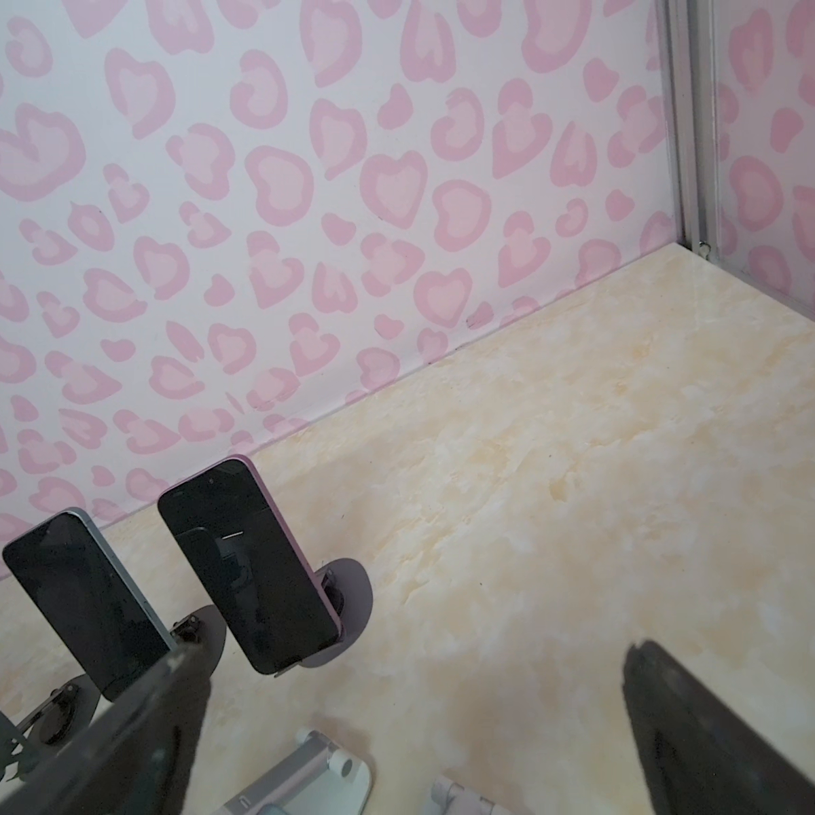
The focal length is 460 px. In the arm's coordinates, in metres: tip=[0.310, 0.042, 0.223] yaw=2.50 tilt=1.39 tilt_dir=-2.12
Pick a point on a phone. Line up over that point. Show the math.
Phone: at (219, 511)
Going straight down, the gripper lands: below the picture
Offset right in the picture ≈ -0.175 m
Offset up in the picture ≈ 0.160 m
Picture right, in the arm's axes = (cos(yaw), sin(yaw)) = (cos(2.50), sin(2.50)) = (-0.801, 0.598)
Picture up, in the arm's axes = (-sin(yaw), cos(yaw)) = (-0.598, -0.801)
Move = offset right · picture right + offset up · picture up = -0.175 · (-0.801, 0.598) + 0.160 · (-0.598, -0.801) = (0.044, -0.233) m
Goal = tip + move = (0.310, 0.042) + (0.044, -0.233) = (0.354, -0.191) m
Distance to move = √(0.044² + (-0.233)²) = 0.237 m
Lined up to begin with (within 0.02 m)? 0.237 ≥ 0.02, so no
